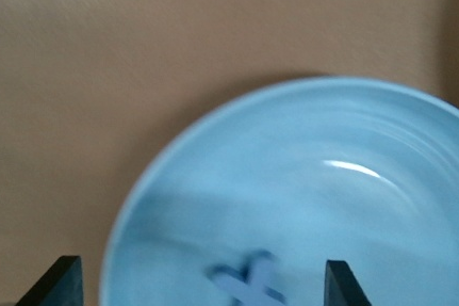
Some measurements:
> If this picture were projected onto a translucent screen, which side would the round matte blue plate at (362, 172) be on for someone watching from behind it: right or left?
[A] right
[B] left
B
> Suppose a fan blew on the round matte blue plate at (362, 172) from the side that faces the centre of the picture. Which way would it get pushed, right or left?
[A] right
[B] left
A
